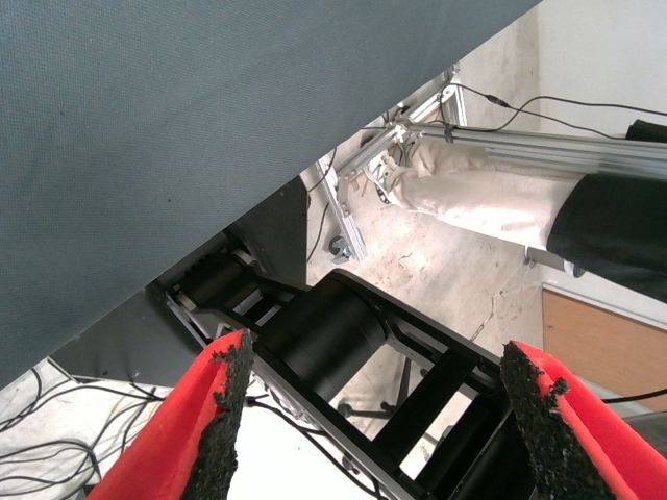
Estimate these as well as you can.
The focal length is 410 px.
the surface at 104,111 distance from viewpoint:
0.16 metres
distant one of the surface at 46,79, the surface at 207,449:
the surface at 46,79
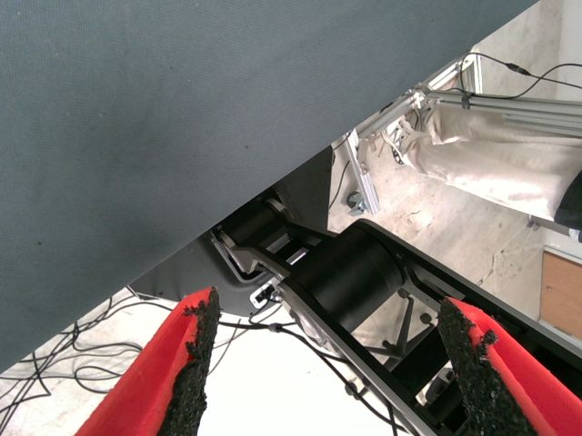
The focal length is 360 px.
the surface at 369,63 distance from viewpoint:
0.22 metres
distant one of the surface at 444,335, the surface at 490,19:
the surface at 490,19
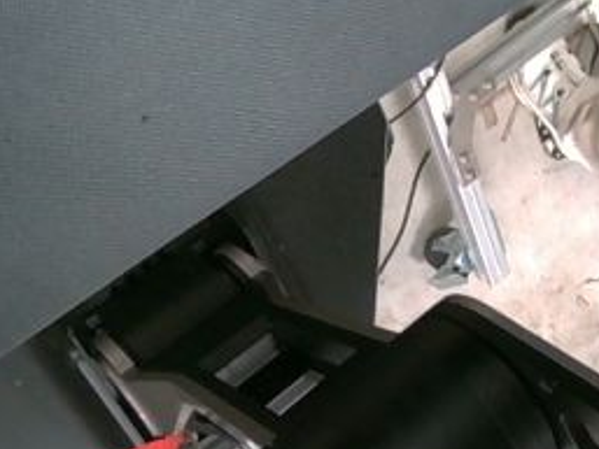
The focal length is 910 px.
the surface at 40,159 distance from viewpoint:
0.19 metres
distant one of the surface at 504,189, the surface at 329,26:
the surface at 504,189
